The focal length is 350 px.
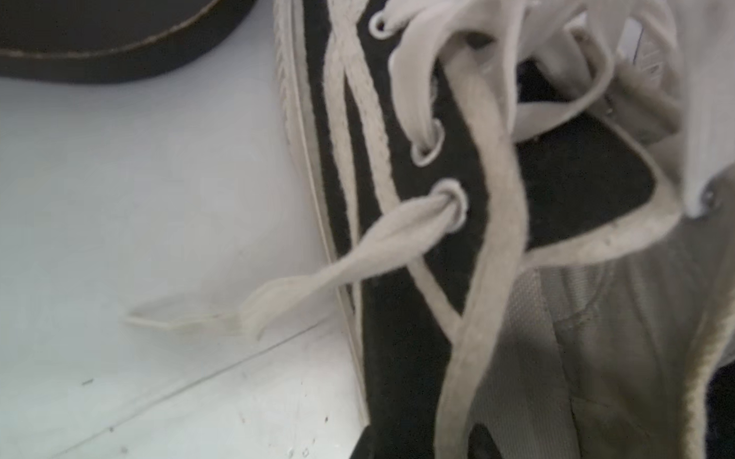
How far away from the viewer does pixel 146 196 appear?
0.394 ft

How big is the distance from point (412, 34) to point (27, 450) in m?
0.149

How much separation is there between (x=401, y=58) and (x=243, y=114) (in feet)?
0.239

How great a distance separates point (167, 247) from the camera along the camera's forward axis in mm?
121

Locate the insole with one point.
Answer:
(534,387)

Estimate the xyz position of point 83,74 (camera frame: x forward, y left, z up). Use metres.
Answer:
(0.112, 0.079, 0.041)

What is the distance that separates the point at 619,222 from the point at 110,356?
0.460 feet

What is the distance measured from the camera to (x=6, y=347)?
0.113 m

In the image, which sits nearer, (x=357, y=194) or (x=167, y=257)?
(x=357, y=194)

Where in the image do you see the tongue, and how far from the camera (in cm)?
(588, 181), 5.8 cm

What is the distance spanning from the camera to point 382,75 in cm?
8.0

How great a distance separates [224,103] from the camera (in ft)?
0.410

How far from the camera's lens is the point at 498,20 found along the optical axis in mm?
64

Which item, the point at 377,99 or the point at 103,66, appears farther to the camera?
the point at 103,66

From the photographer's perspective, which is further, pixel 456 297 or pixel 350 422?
pixel 350 422

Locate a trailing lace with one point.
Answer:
[476,307]

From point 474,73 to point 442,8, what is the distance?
0.054 feet

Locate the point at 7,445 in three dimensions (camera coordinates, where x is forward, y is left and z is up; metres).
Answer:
(0.112, 0.100, -0.057)

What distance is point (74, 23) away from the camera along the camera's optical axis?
105 mm

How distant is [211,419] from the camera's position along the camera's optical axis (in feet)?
0.400
